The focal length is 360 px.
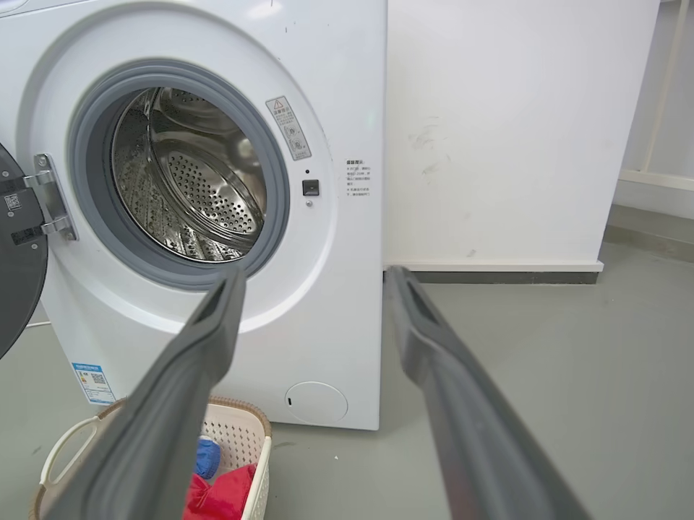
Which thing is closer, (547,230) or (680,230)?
(547,230)

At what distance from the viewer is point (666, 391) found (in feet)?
2.542

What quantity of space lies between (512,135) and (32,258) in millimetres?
1096

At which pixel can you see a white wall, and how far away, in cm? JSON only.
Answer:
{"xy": [499, 131], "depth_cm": 98.8}

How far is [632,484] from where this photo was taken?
1.971 ft

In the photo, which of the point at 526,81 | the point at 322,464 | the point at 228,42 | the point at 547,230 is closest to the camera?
the point at 228,42

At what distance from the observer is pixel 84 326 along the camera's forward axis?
602 mm

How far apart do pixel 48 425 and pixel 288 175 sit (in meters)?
0.760

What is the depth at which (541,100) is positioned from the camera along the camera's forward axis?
3.105 ft

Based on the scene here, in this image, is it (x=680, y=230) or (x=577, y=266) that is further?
(x=680, y=230)

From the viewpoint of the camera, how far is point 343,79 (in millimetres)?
404

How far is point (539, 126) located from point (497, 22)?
0.928 feet

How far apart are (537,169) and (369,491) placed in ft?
2.971

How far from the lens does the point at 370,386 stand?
0.614m

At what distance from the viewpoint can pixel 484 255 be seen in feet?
3.757

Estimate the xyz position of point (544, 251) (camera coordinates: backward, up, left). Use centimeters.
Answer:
(-112.8, 2.6, -59.0)

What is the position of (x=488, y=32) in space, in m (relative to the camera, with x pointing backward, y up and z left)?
(-0.887, 0.555, -0.343)

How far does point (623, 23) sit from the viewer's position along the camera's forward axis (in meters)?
0.857
